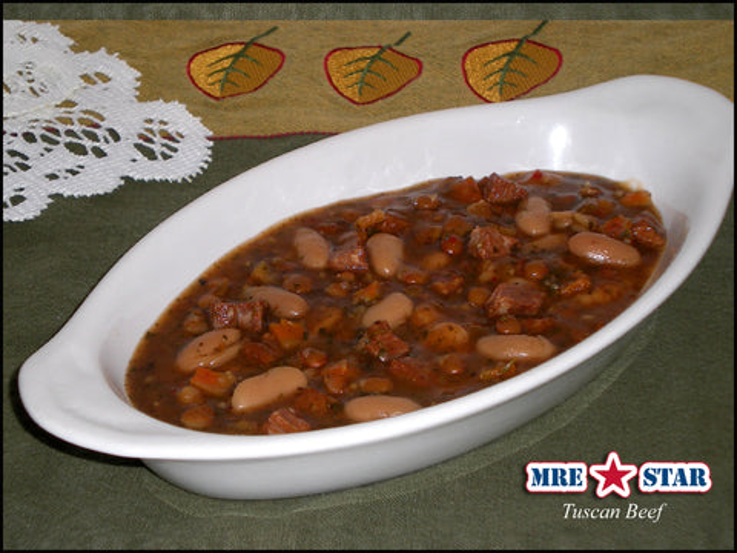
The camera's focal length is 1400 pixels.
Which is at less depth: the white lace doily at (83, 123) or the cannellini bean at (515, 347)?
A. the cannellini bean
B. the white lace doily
A.
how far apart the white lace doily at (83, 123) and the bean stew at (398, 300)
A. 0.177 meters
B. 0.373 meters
A.
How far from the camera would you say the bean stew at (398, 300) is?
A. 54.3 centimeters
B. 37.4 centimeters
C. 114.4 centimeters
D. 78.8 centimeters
B.
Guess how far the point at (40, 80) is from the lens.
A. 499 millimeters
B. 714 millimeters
A.
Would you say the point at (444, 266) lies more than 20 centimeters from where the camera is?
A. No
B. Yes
B.
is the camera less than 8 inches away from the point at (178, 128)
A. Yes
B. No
B.
